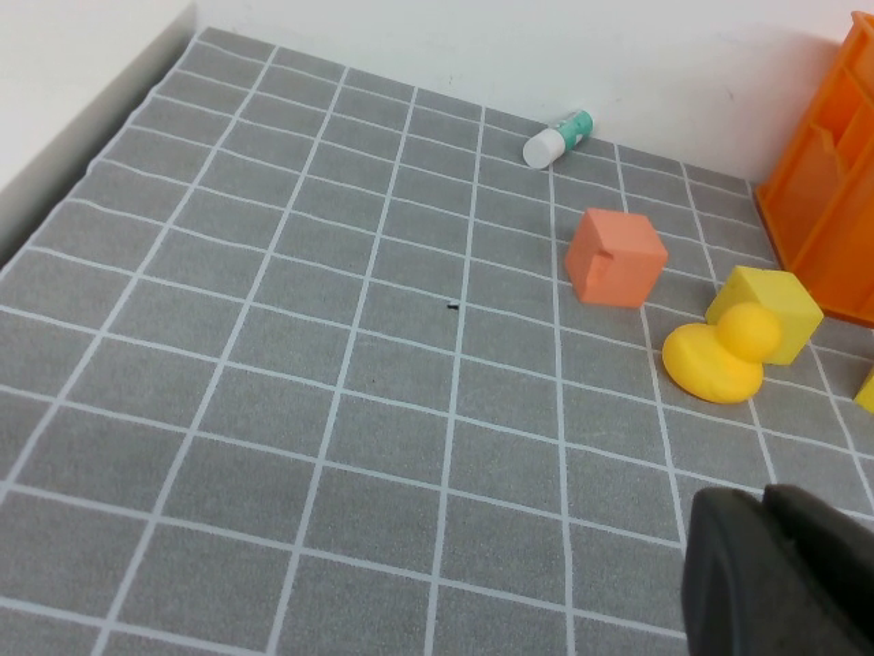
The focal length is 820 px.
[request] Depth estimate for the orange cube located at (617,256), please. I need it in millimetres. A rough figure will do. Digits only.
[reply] 430
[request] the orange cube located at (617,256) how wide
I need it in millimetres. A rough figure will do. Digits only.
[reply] 53
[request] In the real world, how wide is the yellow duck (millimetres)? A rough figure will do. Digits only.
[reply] 52
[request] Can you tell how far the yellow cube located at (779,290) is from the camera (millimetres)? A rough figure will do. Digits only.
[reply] 415
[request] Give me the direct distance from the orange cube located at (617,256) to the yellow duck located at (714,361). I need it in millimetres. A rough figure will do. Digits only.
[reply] 73
